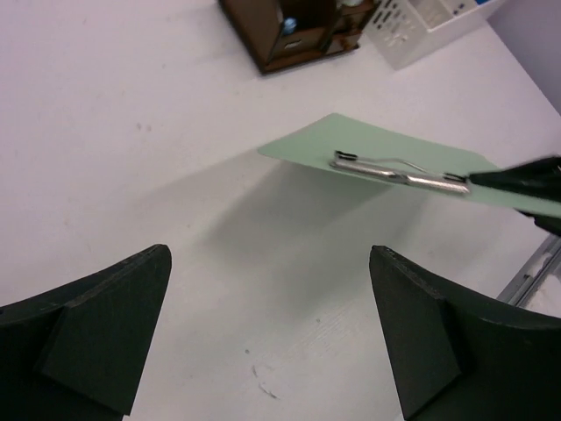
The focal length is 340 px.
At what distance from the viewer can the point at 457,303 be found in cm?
8.3

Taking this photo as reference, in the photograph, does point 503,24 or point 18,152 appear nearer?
point 18,152

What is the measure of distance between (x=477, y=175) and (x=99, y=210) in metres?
0.361

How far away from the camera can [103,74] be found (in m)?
0.417

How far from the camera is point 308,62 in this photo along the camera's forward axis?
0.536 meters

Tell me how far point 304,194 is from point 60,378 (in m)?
0.395

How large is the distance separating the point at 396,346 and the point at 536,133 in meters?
0.770

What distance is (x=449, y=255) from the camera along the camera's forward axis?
0.508 metres

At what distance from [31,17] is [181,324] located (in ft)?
1.336

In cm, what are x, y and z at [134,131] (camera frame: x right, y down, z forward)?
(-17.7, -10.0, 40.7)

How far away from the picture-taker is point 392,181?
0.823 feet

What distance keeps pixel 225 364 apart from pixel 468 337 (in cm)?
33.2

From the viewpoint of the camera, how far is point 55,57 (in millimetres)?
403

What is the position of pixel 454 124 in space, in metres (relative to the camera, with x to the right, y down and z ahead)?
(0.307, -0.161, 0.609)

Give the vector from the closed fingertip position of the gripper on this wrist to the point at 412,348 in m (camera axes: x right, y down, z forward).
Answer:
(0.045, 0.024, -0.047)

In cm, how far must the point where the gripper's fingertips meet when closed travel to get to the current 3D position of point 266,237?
27.2

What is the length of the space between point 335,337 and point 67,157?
0.367m

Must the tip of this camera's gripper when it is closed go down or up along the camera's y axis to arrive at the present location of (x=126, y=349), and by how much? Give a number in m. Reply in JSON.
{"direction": "down", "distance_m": 0.027}

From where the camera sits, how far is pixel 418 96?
601mm

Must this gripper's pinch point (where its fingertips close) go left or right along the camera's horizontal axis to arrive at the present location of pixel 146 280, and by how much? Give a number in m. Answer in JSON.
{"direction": "left", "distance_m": 0.044}

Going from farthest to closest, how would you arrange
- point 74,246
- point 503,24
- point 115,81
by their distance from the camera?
point 503,24
point 115,81
point 74,246

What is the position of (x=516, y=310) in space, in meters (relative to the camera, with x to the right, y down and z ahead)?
(0.054, 0.022, 0.079)

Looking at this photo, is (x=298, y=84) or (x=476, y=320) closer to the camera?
(x=476, y=320)

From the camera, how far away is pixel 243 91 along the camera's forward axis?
0.478 meters

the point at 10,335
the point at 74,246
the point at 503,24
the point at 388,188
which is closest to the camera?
the point at 10,335

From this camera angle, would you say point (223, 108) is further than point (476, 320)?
Yes

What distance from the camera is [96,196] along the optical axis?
14.55 inches
